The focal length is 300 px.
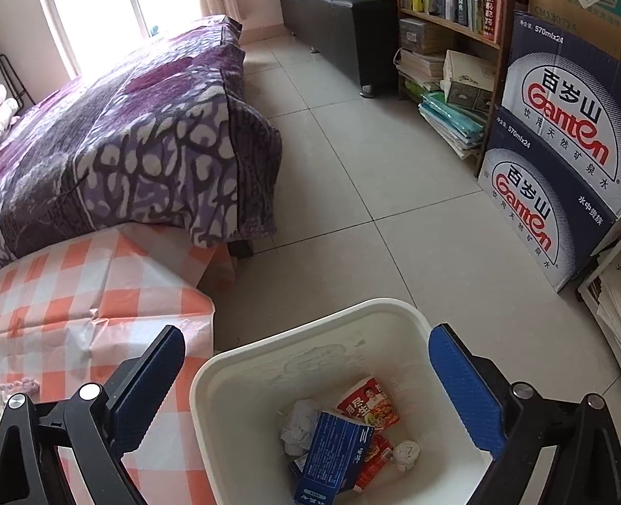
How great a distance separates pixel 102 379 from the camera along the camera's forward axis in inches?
9.63

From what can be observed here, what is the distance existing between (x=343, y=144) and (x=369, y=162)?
0.12 meters

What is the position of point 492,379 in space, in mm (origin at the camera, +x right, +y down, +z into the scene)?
(54, 38, 72)

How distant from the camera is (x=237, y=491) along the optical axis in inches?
8.03

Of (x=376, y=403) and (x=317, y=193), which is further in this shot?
(x=317, y=193)

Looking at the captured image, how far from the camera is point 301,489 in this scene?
0.31m

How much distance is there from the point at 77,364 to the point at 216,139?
0.36 m

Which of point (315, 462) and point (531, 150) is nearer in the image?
point (315, 462)

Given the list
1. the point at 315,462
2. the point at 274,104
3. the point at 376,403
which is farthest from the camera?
the point at 274,104

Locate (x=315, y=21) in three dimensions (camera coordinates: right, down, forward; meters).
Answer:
(0.023, -1.075, 1.108)

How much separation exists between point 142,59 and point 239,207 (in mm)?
794

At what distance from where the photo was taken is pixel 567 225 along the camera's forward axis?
418 mm

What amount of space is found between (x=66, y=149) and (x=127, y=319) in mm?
401

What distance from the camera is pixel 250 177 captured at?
1.478ft

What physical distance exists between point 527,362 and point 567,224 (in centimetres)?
27.3

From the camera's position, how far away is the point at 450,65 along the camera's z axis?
0.60m

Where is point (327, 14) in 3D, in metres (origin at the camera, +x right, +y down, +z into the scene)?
(0.069, -0.945, 0.928)

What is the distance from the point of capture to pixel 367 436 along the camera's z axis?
1.105 feet

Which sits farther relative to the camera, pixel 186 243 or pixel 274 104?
pixel 274 104

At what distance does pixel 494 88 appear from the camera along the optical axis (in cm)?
50.9

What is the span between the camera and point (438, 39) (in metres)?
0.70

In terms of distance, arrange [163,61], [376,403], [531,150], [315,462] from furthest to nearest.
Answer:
1. [163,61]
2. [531,150]
3. [376,403]
4. [315,462]

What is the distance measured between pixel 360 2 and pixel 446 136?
521 mm
